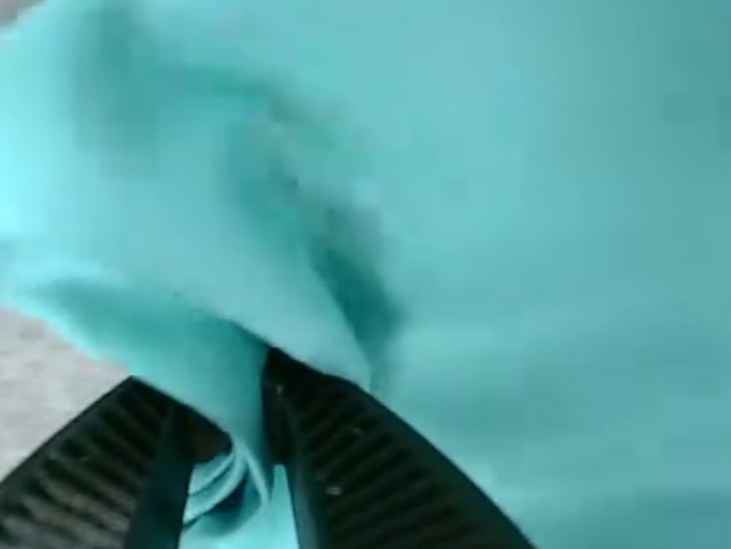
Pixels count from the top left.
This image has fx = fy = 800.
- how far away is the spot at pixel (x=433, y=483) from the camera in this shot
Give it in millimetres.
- That's 97 millimetres.
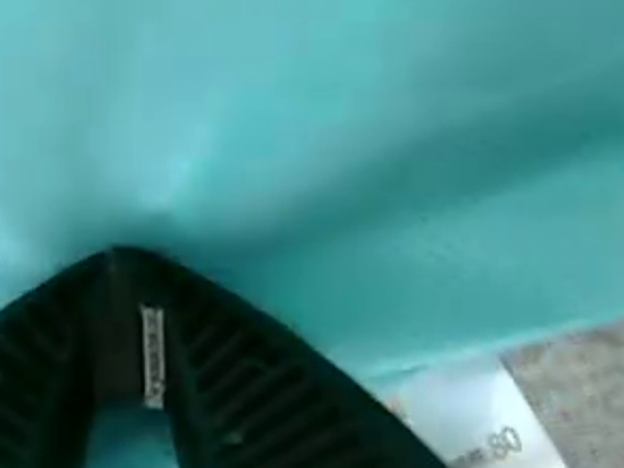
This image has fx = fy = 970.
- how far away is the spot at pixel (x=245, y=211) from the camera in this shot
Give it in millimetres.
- That's 115 millimetres.
